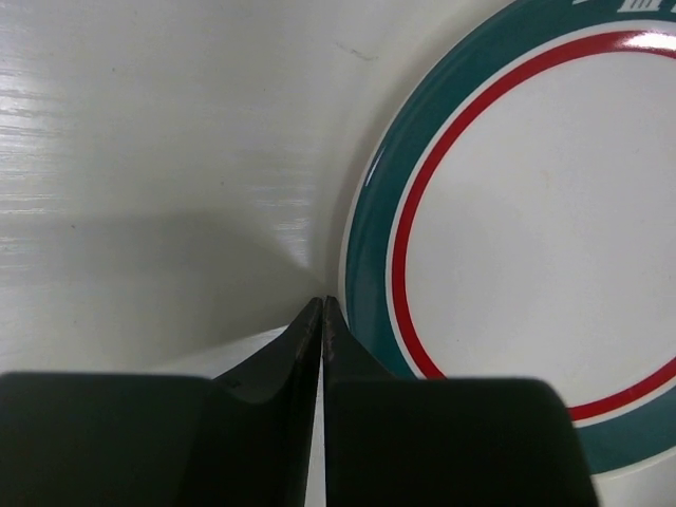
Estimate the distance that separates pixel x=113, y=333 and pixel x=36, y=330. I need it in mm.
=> 18 mm
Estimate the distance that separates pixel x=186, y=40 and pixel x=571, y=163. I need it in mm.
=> 138 mm
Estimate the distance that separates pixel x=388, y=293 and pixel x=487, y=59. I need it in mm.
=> 86 mm
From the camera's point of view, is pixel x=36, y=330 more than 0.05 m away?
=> yes
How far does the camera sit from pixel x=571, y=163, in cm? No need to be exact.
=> 16 cm
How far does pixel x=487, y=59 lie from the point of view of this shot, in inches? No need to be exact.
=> 5 in
